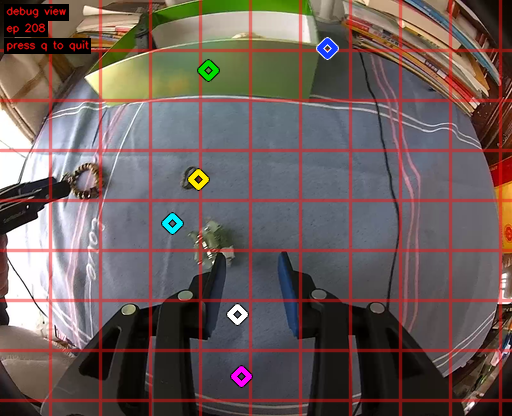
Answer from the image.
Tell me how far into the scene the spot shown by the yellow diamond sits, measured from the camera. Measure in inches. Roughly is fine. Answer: 6 inches
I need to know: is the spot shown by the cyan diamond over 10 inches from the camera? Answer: nope
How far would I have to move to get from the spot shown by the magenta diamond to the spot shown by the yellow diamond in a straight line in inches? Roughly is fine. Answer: 7 inches
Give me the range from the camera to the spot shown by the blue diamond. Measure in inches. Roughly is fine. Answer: 8 inches
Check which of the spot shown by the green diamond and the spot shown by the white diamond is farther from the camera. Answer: the spot shown by the green diamond
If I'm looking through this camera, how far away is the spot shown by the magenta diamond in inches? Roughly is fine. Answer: 5 inches
